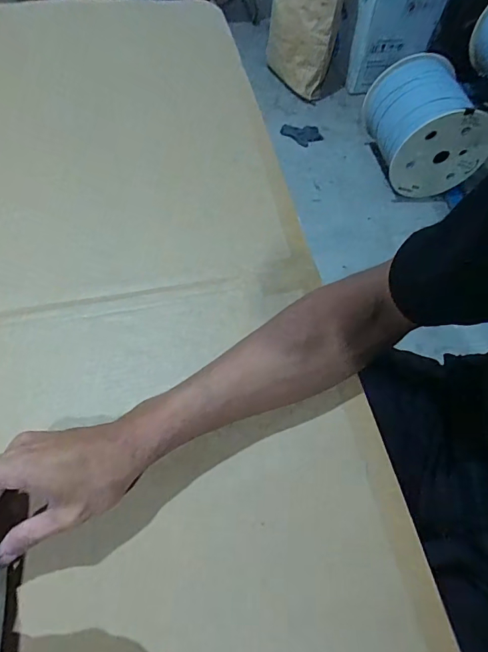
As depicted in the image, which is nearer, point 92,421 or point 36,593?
point 36,593

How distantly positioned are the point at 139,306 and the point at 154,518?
209 mm

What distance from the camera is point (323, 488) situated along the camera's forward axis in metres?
0.39

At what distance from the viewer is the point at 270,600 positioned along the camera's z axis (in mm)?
346

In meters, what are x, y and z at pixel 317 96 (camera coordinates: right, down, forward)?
(0.308, -0.965, 1.841)

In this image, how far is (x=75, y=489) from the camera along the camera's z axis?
1.046ft

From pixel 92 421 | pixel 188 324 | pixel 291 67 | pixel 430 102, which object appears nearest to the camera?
pixel 92 421

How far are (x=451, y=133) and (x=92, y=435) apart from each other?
1486 millimetres

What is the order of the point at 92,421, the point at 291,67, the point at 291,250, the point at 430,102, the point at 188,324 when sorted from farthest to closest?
1. the point at 291,67
2. the point at 430,102
3. the point at 291,250
4. the point at 188,324
5. the point at 92,421

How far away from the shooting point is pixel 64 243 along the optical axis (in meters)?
0.51

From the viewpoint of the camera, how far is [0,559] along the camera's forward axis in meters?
0.32

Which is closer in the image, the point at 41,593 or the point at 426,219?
the point at 41,593

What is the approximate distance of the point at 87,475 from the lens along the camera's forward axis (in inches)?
12.72

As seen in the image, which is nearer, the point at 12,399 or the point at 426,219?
the point at 12,399

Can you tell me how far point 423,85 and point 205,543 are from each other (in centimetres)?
158.8

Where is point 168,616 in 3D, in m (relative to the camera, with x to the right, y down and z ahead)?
(-0.056, 0.215, 0.337)

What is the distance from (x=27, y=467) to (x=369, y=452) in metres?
0.28

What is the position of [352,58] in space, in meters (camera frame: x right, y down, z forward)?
(0.442, -1.090, 1.779)

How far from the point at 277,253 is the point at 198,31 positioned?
503 mm

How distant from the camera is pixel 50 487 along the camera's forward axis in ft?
1.03

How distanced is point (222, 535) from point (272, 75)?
1815 mm

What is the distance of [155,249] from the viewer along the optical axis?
50.5cm

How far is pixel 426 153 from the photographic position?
144.5 centimetres
